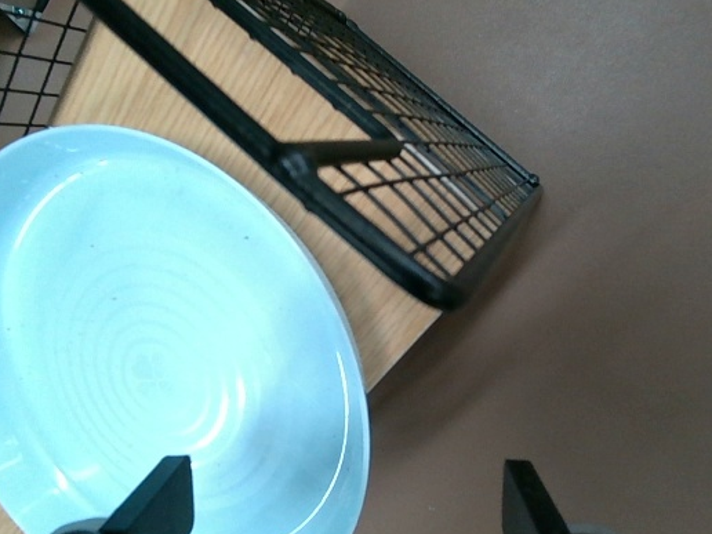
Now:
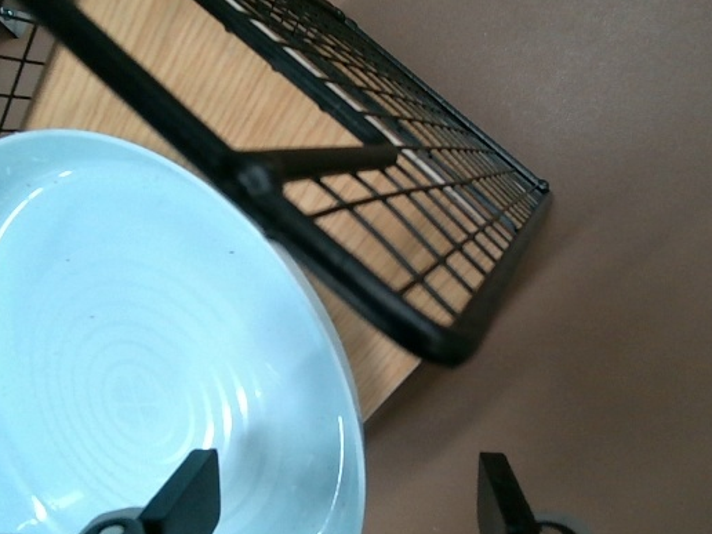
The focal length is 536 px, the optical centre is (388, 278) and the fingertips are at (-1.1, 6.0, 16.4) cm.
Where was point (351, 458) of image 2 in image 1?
[358, 422]
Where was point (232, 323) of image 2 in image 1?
[246, 303]
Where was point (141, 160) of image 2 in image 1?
[163, 152]
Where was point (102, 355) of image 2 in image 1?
[126, 333]
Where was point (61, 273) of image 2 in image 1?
[85, 258]
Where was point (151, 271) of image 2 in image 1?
[173, 253]
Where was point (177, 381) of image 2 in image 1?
[194, 357]
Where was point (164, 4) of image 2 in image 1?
[186, 11]
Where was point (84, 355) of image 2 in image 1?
[109, 334]
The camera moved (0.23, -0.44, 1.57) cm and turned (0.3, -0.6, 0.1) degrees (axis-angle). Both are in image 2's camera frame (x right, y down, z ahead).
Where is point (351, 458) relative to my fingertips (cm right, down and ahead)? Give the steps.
Match in image 1: (358, 422)
Lens distortion: small
With the camera's turn undone = (358, 422) rotated by (-0.3, 0.6, -0.1) degrees = (364, 425)
Shift in y = 425 − 458 = -33 px
Pixels from centre = 425 − 278 = 147 px
Depth = (focal length × move down − pixels from centre × move ahead) ÷ shift = (536 × (-0.44) − 147 × 1.57) ÷ (-33) = (-235.84 − 230.79) ÷ (-33) = -466.63 ÷ (-33) = 14.1 cm
Right of the camera = (x − centre x) × depth ÷ focal length = (351 − 388) × 14.1 ÷ 536 = -1.0 cm
Down from the camera = (y − centre y) × depth ÷ focal length = (458 − 278) × 14.1 ÷ 536 = 4.7 cm
Offset = (right, down, depth) − fingertips = (-1.0, 4.7, 14.1) − (-1.1, 6.0, 16.4) = (0.1, -1.3, -2.3) cm
Between the fingers? maybe
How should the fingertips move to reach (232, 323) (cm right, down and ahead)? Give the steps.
Match in image 1: (246, 303)
Lens distortion: small
With the camera's turn undone = (246, 303) rotated by (-0.3, 0.6, -0.1) degrees = (252, 306)
Shift in x = 252 − 232 = 20 px
Pixels from centre = 252 − 388 = -136 px
Depth = (focal length × move right − pixels from centre × move ahead) ÷ shift = (536 × 0.23 − (-136) × 1.57) ÷ 20 = (123.28 − (-213.52)) ÷ 20 = 336.8 ÷ 20 = 16.8 cm
Right of the camera = (x − centre x) × depth ÷ focal length = (232 − 388) × 16.8 ÷ 536 = -4.9 cm
Down from the camera = (y − centre y) × depth ÷ focal length = (323 − 278) × 16.8 ÷ 536 = 1.4 cm
Offset = (right, down, depth) − fingertips = (-4.9, 1.4, 16.8) − (-1.1, 6.0, 16.4) = (-3.8, -4.6, 0.4) cm
Between the fingers? no
